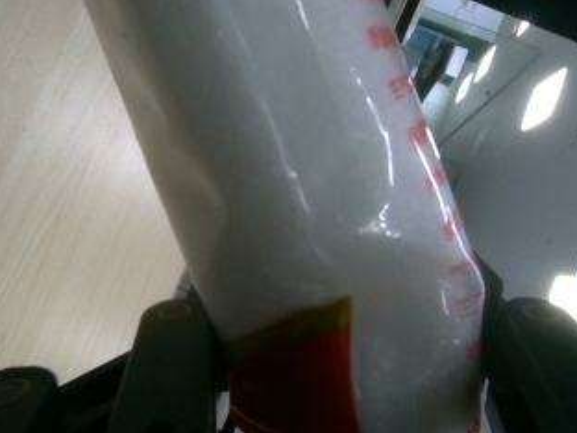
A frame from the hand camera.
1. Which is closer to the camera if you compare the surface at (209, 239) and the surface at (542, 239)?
The surface at (209, 239), I think.
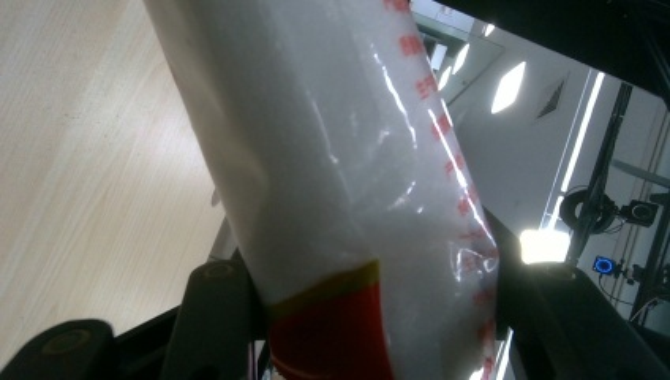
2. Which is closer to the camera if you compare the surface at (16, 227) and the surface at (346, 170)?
The surface at (346, 170), I think.
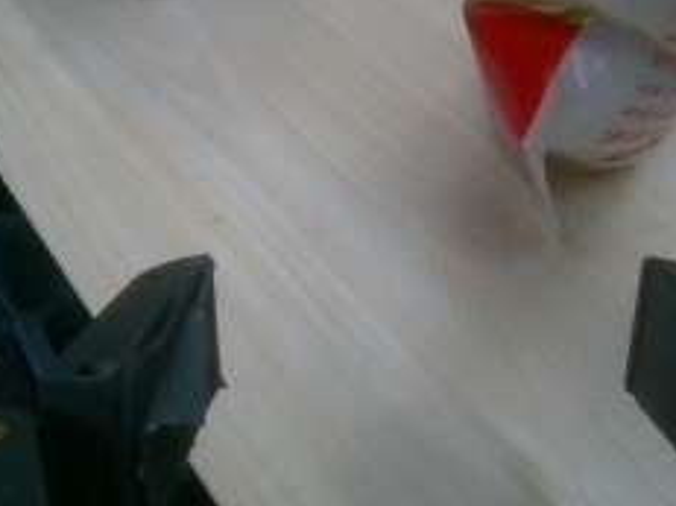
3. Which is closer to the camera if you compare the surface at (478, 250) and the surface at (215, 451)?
The surface at (215, 451), I think.
